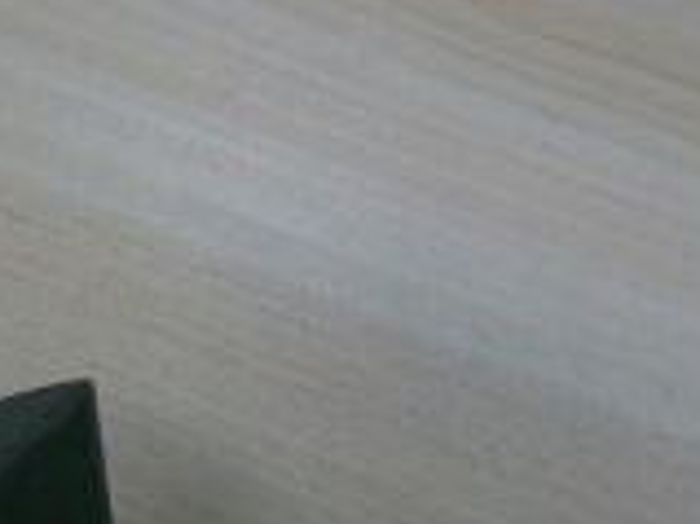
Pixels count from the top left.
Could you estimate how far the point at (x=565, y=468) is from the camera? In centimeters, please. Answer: About 10.0 centimeters.
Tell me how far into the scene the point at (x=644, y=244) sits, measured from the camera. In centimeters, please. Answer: About 11.3 centimeters.
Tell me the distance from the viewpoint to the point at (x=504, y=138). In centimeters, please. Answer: About 12.4 centimeters.
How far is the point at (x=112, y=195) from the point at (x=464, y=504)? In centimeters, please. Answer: About 6.0 centimeters.
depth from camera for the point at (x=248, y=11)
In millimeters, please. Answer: About 141 millimeters.
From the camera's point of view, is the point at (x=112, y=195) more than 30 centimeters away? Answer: No.
